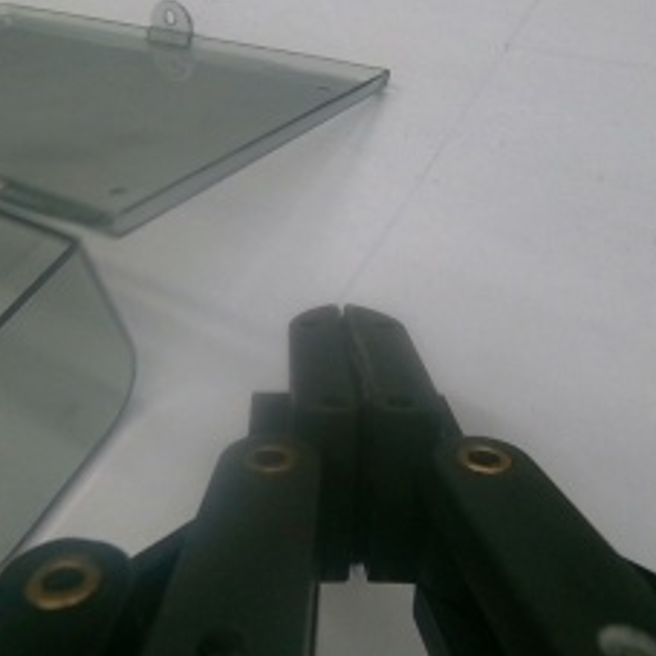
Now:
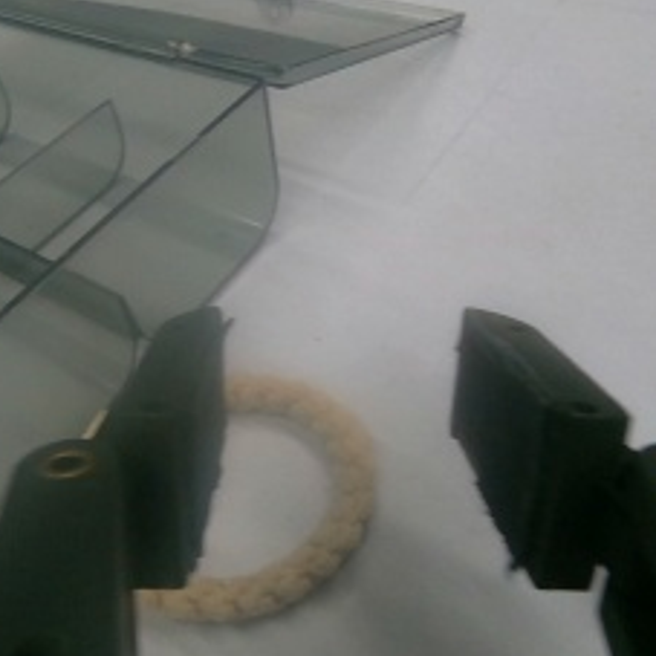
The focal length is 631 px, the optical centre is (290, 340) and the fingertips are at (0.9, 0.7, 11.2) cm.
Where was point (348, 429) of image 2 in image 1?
out of view
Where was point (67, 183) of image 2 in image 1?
out of view
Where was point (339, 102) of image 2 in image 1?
[235, 198]
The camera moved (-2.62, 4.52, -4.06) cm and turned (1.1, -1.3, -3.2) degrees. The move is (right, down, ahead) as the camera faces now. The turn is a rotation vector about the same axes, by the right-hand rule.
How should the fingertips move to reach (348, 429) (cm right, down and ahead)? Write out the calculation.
Same point in image 1: out of view, so can't triangulate
Depth ~ 13.2 cm
Right of the camera = (x - centre x) * depth / focal length = (348 - 290) * 13.2 / 631 = 1.2 cm
Down from the camera = (y - centre y) * depth / focal length = (429 - 340) * 13.2 / 631 = 1.9 cm
Offset = (right, down, depth) - fingertips = (1.2, 1.9, 13.2) - (0.9, 0.7, 11.2) = (0.3, 1.2, 2.0) cm
Would closing now pinch that exact spot? maybe
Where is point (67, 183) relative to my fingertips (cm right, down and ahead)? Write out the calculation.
Same point in image 1: out of view, so can't triangulate
Depth ~ 20.7 cm
Right of the camera = (x - centre x) * depth / focal length = (67 - 290) * 20.7 / 631 = -7.3 cm
Down from the camera = (y - centre y) * depth / focal length = (183 - 340) * 20.7 / 631 = -5.2 cm
Offset = (right, down, depth) - fingertips = (-7.3, -5.2, 20.7) - (0.9, 0.7, 11.2) = (-8.2, -5.9, 9.5) cm
Would closing now pinch that exact spot? no
